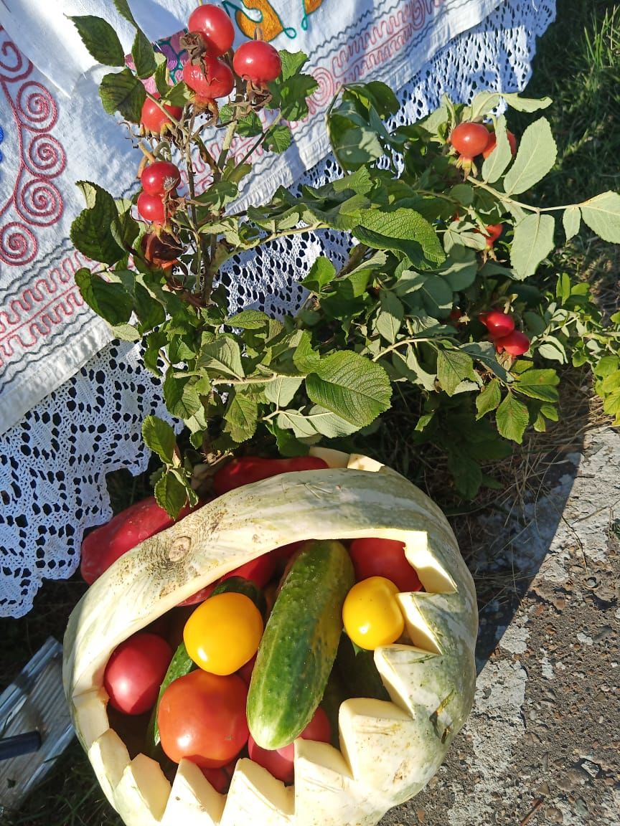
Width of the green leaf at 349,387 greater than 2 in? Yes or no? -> No
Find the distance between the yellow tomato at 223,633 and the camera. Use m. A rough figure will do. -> The depth is 0.54 m.
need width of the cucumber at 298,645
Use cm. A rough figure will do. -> Close to 4 cm.
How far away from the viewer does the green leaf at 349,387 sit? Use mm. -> About 502 mm from the camera.
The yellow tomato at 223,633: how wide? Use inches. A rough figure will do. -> It measures about 2 in.
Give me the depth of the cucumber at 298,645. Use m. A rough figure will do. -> The cucumber at 298,645 sits about 0.53 m away.
